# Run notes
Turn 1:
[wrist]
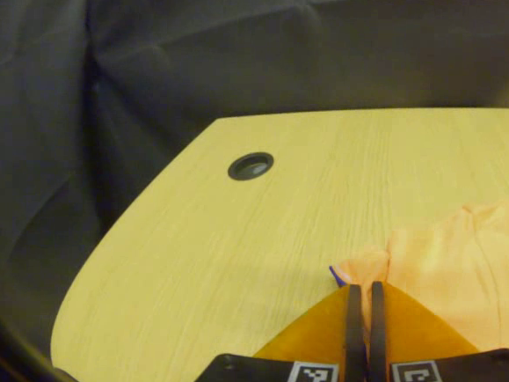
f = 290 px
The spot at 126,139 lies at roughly 75 centimeters from the camera.
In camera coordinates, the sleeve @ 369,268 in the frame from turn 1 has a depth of 15 centimeters.
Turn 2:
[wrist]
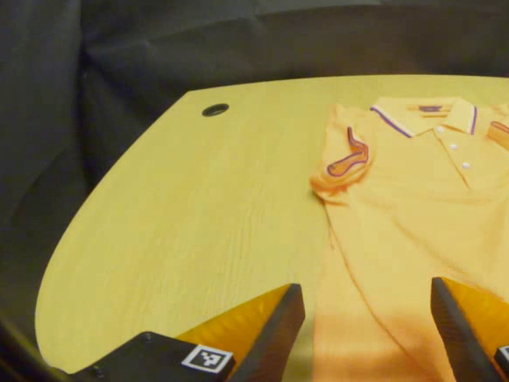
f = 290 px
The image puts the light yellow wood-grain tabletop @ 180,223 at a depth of 33 centimeters.
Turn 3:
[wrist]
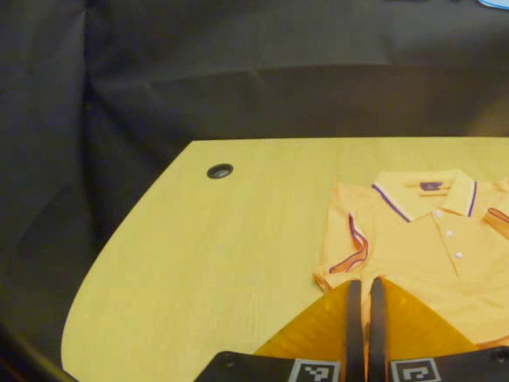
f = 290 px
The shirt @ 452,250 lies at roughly 30 centimeters from the camera.
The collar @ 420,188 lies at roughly 40 centimeters from the camera.
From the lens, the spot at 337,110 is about 60 centimeters away.
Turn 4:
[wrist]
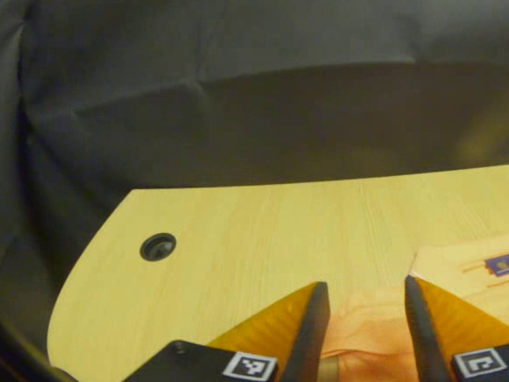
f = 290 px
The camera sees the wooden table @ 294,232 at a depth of 33 centimeters.
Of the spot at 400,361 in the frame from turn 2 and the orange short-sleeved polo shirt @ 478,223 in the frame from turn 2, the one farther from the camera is the orange short-sleeved polo shirt @ 478,223 in the frame from turn 2.
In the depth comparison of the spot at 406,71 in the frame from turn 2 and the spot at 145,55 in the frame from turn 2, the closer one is the spot at 406,71 in the frame from turn 2.
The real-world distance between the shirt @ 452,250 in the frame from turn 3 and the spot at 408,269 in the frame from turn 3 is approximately 7 centimeters.
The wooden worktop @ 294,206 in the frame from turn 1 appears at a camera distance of 25 centimeters.
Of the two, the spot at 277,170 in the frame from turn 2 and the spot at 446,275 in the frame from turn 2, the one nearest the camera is the spot at 446,275 in the frame from turn 2.
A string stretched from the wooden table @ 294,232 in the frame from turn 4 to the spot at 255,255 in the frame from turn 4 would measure 6 centimeters.
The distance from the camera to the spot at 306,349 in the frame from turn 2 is 18 centimeters.
